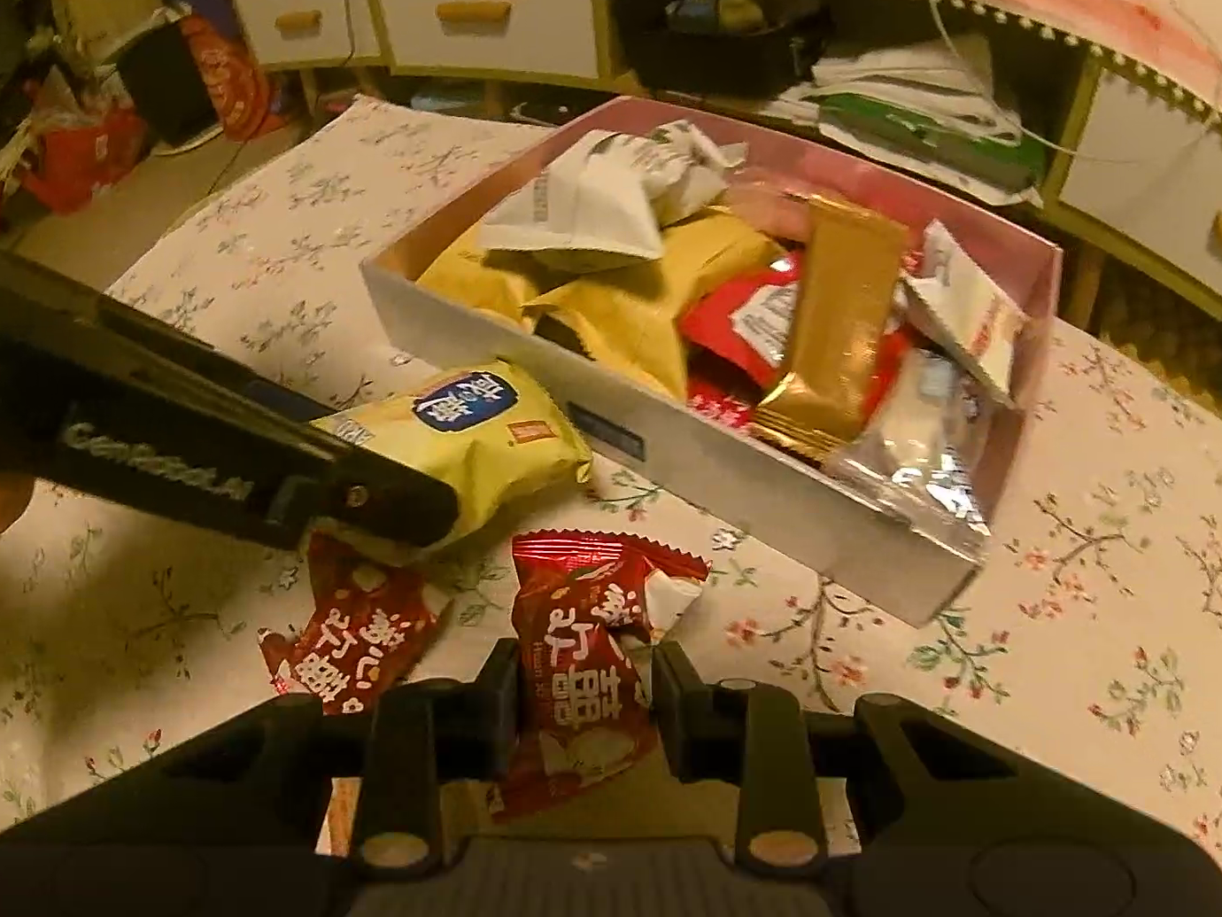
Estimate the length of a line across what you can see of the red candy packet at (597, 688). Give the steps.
Physical size ≈ 5.5 cm
Opposite edges: (589, 787), (611, 534)
Apparent size = √((611 − 589)² + (787 − 534)²) = 254 px
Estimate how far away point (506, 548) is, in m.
0.22
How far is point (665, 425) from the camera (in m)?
0.20
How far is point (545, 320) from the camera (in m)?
0.23
